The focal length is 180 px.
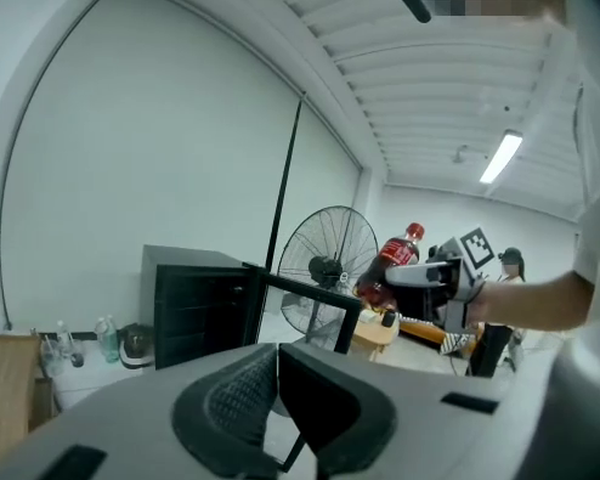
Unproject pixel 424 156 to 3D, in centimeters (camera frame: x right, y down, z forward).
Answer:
(203.3, -135.0, 261.7)

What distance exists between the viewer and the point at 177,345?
0.722 m

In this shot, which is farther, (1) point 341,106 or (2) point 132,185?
(1) point 341,106

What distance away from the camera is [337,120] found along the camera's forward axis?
2.001 m

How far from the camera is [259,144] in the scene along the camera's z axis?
4.338 feet

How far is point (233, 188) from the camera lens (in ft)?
3.973

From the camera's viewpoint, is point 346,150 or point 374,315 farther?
point 346,150

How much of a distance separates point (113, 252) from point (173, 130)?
0.744m

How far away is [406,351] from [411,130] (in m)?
2.913

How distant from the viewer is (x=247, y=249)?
139.9 centimetres

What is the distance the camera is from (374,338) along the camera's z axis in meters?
1.641

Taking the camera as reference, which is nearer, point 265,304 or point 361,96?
point 265,304

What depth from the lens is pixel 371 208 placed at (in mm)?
3203

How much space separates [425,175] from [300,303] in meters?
3.841

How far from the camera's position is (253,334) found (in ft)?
2.201

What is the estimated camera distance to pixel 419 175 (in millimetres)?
3303

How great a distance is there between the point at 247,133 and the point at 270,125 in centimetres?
26.8

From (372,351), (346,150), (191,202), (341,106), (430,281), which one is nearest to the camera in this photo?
(430,281)

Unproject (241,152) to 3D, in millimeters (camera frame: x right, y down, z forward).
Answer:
(-407, -635, 1204)

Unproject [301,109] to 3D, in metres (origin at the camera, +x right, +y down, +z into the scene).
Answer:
(0.050, -1.306, 1.648)

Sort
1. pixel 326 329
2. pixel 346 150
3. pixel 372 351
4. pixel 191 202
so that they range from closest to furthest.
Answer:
pixel 326 329
pixel 191 202
pixel 372 351
pixel 346 150

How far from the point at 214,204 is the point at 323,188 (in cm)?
143.3

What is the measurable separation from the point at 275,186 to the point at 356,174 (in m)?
1.996
